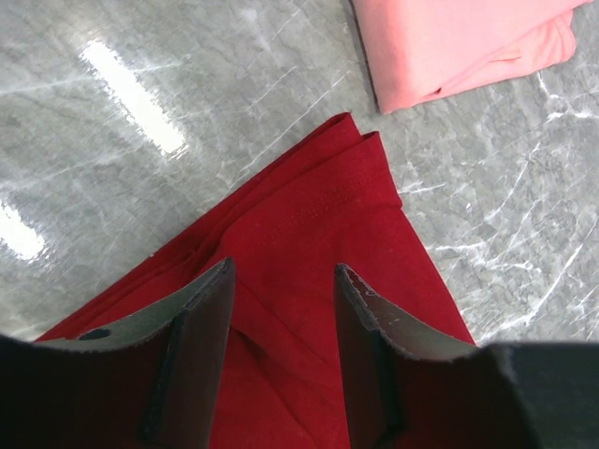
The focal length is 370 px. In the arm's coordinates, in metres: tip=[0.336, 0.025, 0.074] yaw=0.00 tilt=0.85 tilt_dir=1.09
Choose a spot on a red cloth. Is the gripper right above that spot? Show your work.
Red cloth: pixel (321, 208)
Where the gripper would land: (238, 245)
Offset right in the image ≈ 0.049 m
Offset up in the image ≈ 0.019 m
Image right, in the arm's axes = (cos(yaw), sin(yaw)) = (cos(0.00), sin(0.00)) = (1.000, 0.000)
Image up, in the arm's axes = (-sin(yaw), cos(yaw)) = (0.000, 1.000)
Move = offset right · image right + offset up · image up = 0.049 · (1.000, 0.000) + 0.019 · (0.000, 1.000) = (0.049, 0.019) m
Target = tip + move = (0.336, 0.025) + (0.049, 0.019) = (0.385, 0.044) m
Distance to move = √(0.049² + 0.019²) = 0.053 m
Lined up (within 0.02 m)? 0.053 ≥ 0.02, so no
